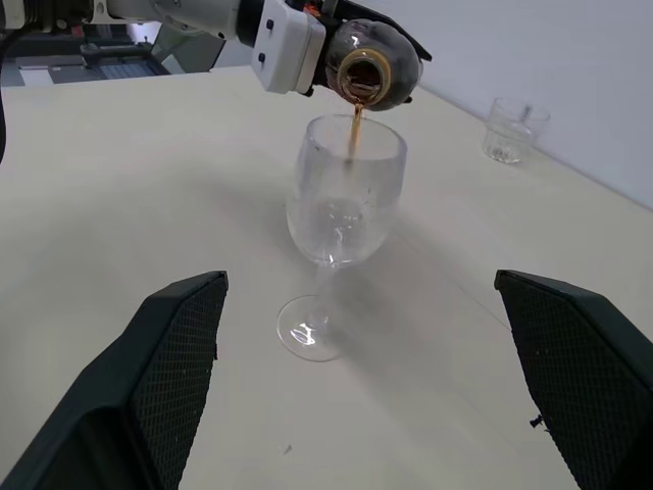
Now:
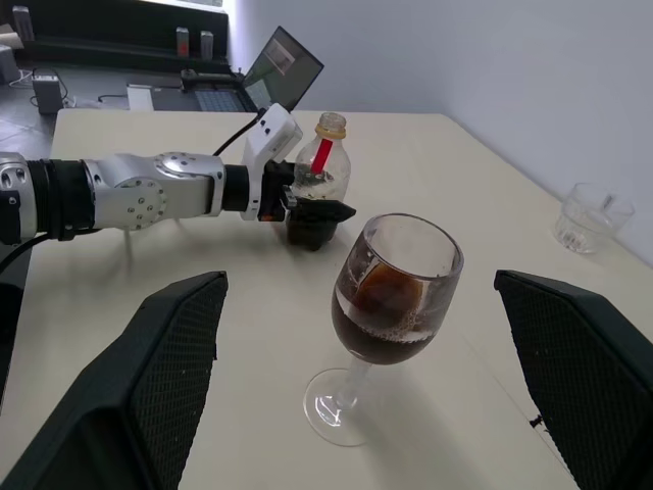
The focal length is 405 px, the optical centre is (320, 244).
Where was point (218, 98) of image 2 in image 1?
[128, 71]
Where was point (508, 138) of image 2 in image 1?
[428, 69]
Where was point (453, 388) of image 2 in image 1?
[415, 293]
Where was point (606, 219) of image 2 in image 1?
[527, 129]
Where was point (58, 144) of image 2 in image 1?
out of view
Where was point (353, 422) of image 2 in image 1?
[327, 337]
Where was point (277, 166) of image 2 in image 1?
moved
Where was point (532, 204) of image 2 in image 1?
[459, 128]
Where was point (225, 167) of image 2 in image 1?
moved
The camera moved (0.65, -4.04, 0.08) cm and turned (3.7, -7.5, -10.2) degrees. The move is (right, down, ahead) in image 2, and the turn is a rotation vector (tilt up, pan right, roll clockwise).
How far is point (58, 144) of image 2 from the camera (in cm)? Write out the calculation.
In image 1: out of view, so can't triangulate
Depth ~ 55.3 cm
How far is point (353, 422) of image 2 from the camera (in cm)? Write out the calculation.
In image 1: (327, 337)
Lens distortion: small
With the camera's turn undone = (327, 337) rotated by (-3.7, 7.5, 10.2) degrees = (361, 370)
Parallax in y = 370 - 422 = -52 px
Pixels from centre = 370 - 244 = 126 px
Depth = (focal length * move down - pixels from centre * move ahead) / parallax = (405 * (-4.04) - 126 * 0.08) / (-52) = (-1636.2 - 10.08) / (-52) = -1646.28 / (-52) = 31.7 cm
